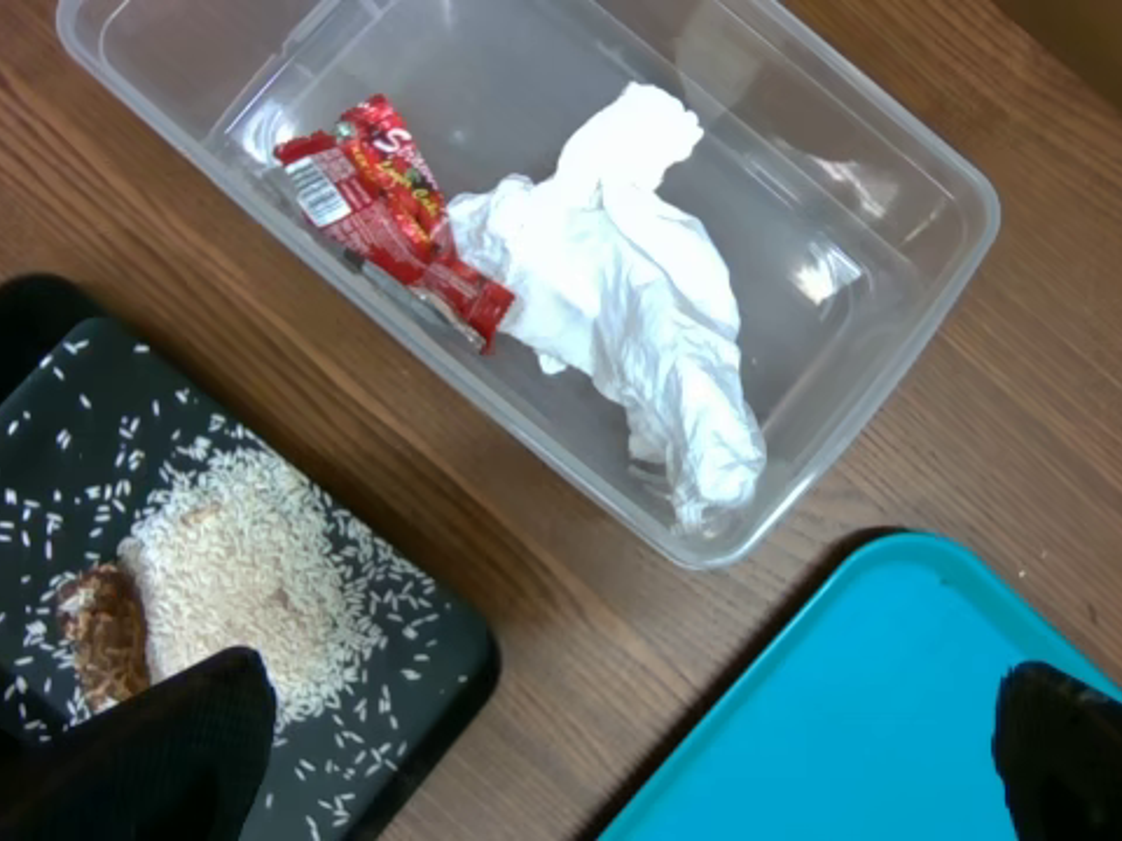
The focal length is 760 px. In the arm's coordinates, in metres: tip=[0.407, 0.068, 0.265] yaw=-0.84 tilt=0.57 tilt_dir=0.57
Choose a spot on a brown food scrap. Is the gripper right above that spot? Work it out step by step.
Brown food scrap: at (104, 627)
Where the gripper would land: (578, 555)
Error right in the image ≈ -0.204 m
Error up in the image ≈ -0.030 m
Image right, in the arm's axes = (cos(yaw), sin(yaw)) = (cos(-0.84), sin(-0.84)) = (0.667, -0.745)
Image up, in the arm's axes = (-sin(yaw), cos(yaw)) = (0.745, 0.667)
Move = error right × image right + error up × image up = -0.204 × (0.667, -0.745) + (-0.030) × (0.745, 0.667) = (-0.158, 0.132) m
Target = tip + move = (0.407, 0.068) + (-0.158, 0.132) = (0.249, 0.200) m
Length of the move = √((-0.158)² + 0.132²) = 0.206 m
Lined up (within 0.02 m)? 0.206 ≥ 0.02, so no
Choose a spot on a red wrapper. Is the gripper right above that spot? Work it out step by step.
Red wrapper: at (358, 167)
Where the gripper would land: (578, 555)
Error right in the image ≈ -0.106 m
Error up in the image ≈ 0.178 m
Image right, in the arm's axes = (cos(yaw), sin(yaw)) = (cos(-0.84), sin(-0.84)) = (0.667, -0.745)
Image up, in the arm's axes = (-sin(yaw), cos(yaw)) = (0.745, 0.667)
Move = error right × image right + error up × image up = -0.106 × (0.667, -0.745) + 0.178 × (0.745, 0.667) = (0.062, 0.198) m
Target = tip + move = (0.407, 0.068) + (0.062, 0.198) = (0.469, 0.266) m
Length of the move = √(0.062² + 0.198²) = 0.207 m
Lined up (within 0.02 m)? 0.207 ≥ 0.02, so no
